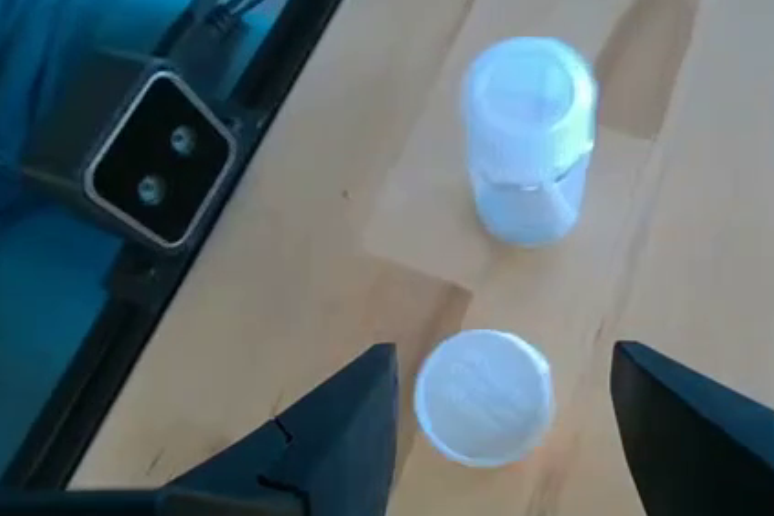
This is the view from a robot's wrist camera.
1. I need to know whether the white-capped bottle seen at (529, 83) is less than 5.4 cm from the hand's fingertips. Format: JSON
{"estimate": false}
